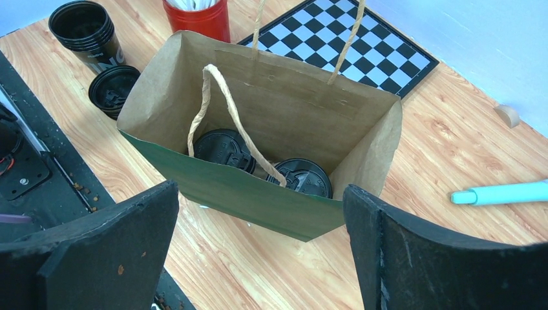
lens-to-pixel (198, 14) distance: 43.0 centimeters
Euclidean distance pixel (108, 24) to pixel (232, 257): 43.2 centimeters
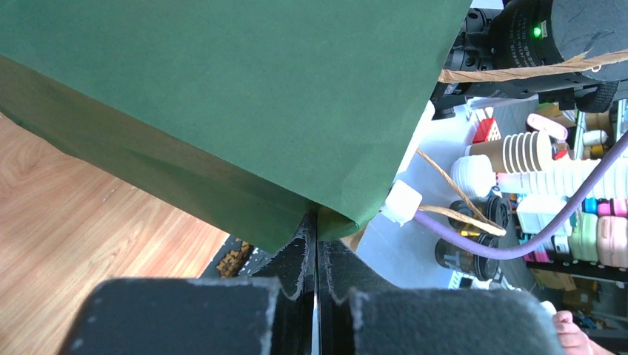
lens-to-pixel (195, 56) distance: 12.9 centimeters
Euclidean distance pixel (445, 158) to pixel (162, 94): 67.5 centimeters
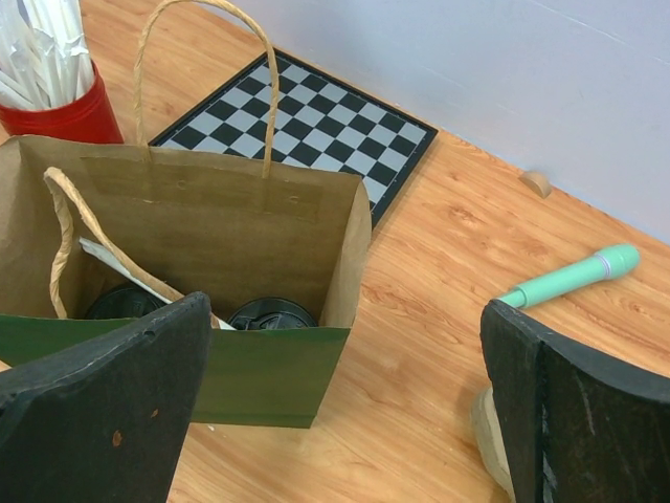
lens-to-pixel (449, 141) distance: 73.0 centimeters
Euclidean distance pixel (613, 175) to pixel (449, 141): 25.4 centimeters
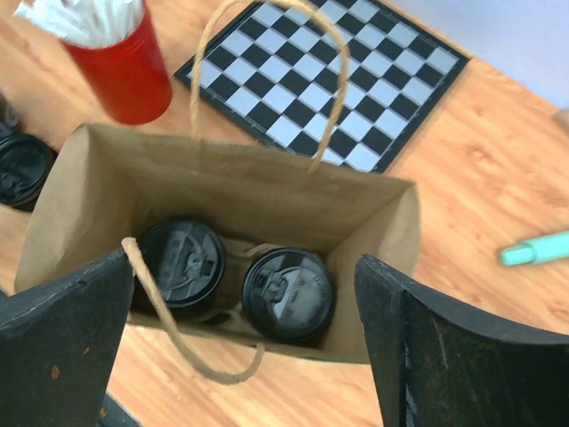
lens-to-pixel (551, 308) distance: 50.9 centimeters
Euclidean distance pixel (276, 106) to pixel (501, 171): 33.4 centimeters
